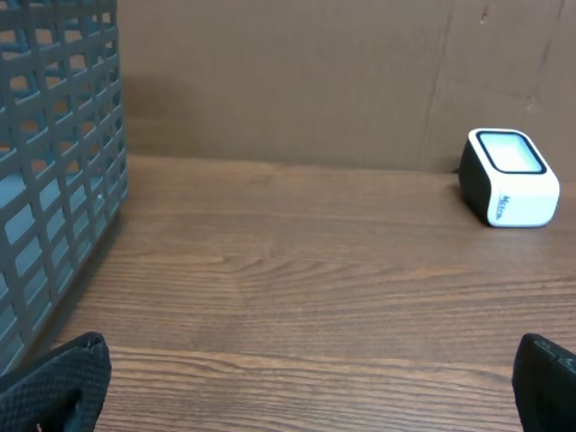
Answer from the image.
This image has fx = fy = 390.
| the brown cardboard wall near 282,72 camera depth | 55 centimeters. |
| depth of the point at 144,199 | 50 centimeters. |
| straight-line distance the brown cardboard wall near 282,72 to the point at 367,43 | 12 centimeters. |
| the point at 190,148 camera distance | 62 centimeters. |
| the point at 17,24 camera distance | 21 centimeters. |
| the point at 367,43 or the point at 411,397 farther away | The point at 367,43. |
| the point at 217,349 z distance from camera | 30 centimeters. |
| the point at 417,304 camera range | 35 centimeters. |
